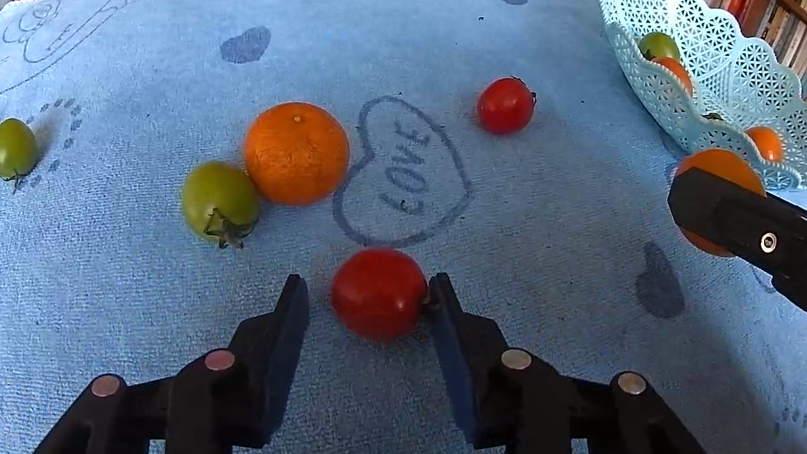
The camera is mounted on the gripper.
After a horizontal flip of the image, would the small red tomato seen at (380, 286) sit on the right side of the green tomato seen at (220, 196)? No
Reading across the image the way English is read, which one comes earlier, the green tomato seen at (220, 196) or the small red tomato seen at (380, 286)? The green tomato
